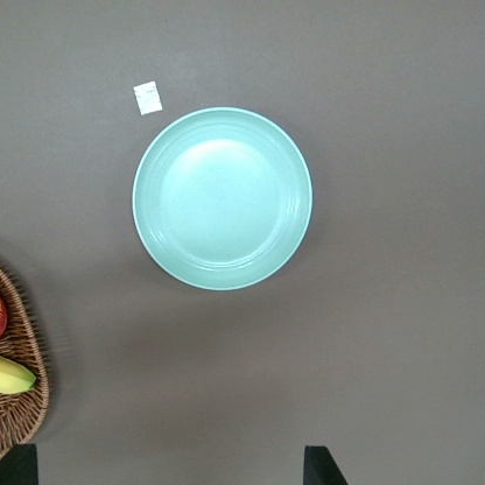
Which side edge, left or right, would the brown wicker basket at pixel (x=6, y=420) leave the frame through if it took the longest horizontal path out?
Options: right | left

right

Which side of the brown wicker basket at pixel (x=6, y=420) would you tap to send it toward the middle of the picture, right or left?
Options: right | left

left

